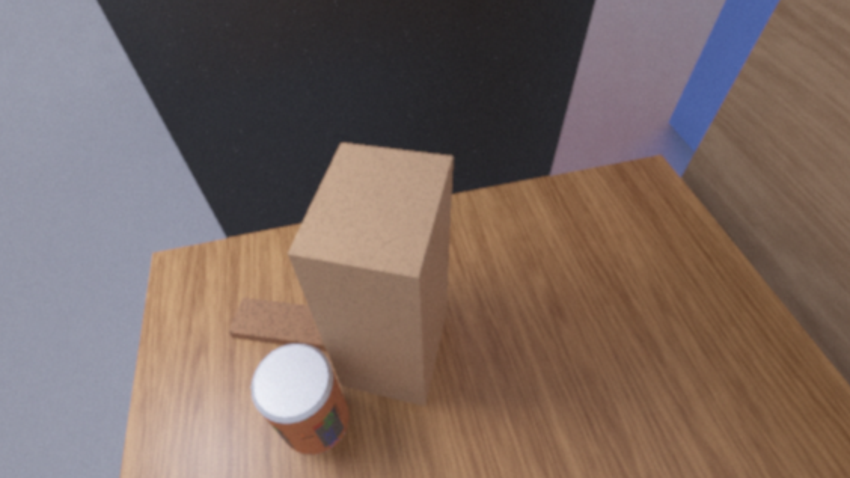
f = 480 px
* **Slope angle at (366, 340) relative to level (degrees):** 90 deg
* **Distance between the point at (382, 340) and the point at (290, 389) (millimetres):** 94 millimetres
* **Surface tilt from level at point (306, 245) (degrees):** 0 deg
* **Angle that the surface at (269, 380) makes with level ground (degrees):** 0 deg
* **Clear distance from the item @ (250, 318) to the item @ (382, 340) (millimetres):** 16 millimetres
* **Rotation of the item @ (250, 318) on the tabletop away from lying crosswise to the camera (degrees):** 8 deg
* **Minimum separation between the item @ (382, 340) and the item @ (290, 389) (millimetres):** 8 millimetres
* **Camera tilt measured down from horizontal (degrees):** 52 deg
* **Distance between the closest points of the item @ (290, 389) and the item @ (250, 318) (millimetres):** 41 millimetres
